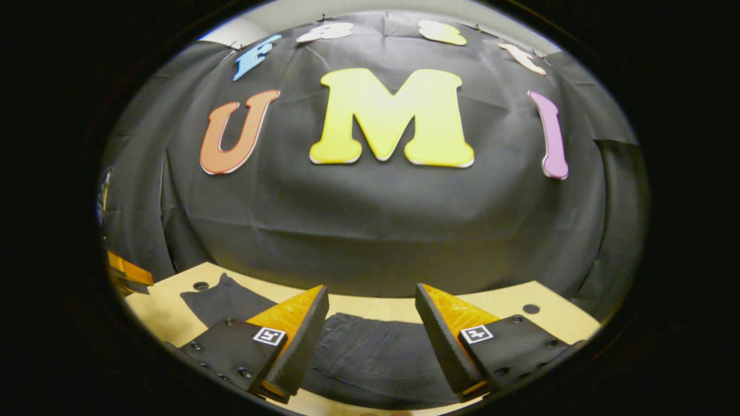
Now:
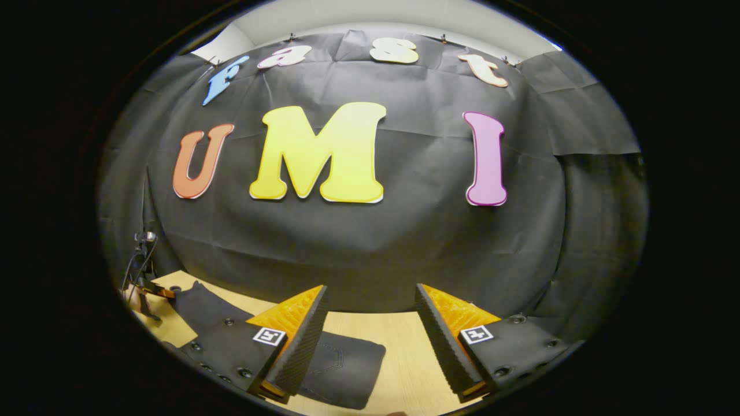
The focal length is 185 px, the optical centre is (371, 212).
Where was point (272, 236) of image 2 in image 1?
[342, 208]
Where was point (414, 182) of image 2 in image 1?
[499, 149]
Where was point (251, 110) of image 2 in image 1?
[300, 75]
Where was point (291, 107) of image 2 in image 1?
[356, 69]
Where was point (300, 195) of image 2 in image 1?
[381, 157]
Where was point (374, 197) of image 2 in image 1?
[466, 160]
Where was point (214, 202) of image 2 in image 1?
[257, 174]
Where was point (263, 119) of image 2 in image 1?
[322, 80]
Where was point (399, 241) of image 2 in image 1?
[489, 211]
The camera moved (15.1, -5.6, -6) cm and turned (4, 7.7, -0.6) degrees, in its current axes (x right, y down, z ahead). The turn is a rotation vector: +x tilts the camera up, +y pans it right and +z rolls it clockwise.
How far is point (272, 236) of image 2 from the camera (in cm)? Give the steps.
Match in image 1: (342, 208)
Lens distortion: too large to triangulate
Depth by eye ~ 44.1 cm
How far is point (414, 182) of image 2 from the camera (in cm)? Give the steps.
Match in image 1: (499, 149)
Lens distortion: too large to triangulate
Depth by eye ~ 45.6 cm
